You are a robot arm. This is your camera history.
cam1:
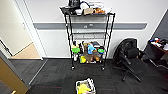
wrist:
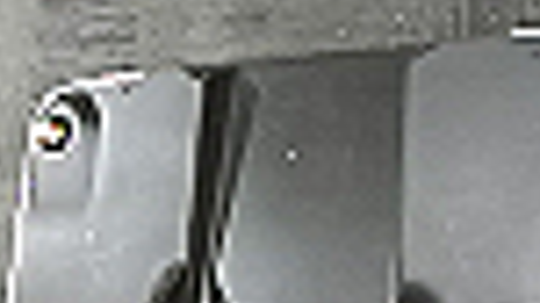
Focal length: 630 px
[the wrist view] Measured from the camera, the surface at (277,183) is five hundred seventy-two millimetres away.
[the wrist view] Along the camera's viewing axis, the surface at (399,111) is five hundred twenty-nine millimetres out.
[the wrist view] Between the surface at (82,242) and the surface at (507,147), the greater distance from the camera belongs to the surface at (82,242).
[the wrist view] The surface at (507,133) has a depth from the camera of four hundred eighty-one millimetres.
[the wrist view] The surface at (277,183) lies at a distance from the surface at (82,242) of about two hundred twelve millimetres.
